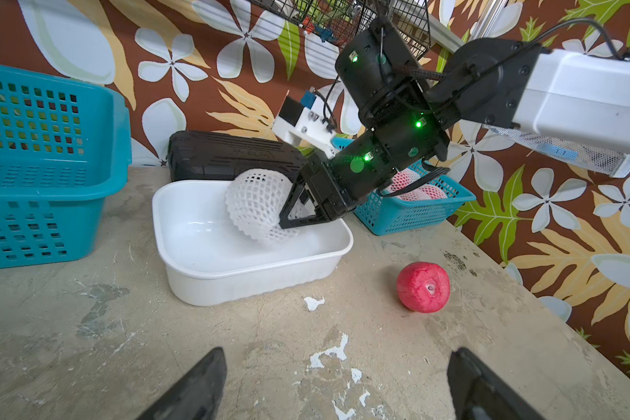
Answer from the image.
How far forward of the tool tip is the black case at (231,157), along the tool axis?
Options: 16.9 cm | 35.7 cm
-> 35.7 cm
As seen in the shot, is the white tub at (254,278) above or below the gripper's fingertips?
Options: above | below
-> above
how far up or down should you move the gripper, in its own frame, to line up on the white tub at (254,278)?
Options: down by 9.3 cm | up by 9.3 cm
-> down by 9.3 cm
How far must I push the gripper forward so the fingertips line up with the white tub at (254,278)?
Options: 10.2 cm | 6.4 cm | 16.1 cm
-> 16.1 cm
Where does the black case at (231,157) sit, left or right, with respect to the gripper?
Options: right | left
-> left
